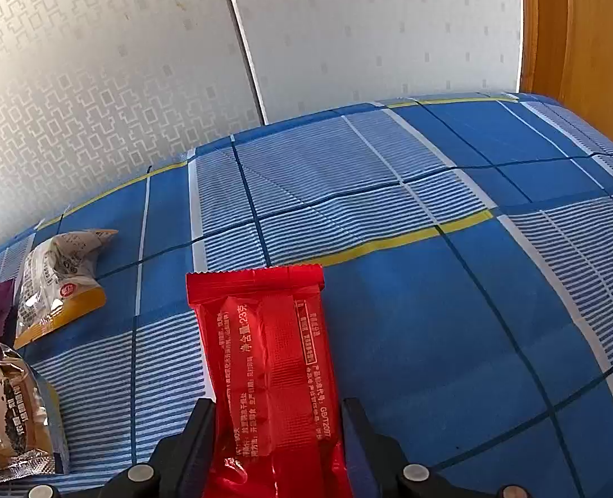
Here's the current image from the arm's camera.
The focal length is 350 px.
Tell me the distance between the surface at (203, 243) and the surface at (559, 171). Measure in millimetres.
271 mm.
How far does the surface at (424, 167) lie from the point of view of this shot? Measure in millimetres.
225 mm.
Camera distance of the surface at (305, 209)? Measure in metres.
0.207 m.
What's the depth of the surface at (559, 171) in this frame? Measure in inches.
8.5 in.
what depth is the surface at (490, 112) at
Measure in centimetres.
28.7 cm.
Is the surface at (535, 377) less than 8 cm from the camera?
Nope.
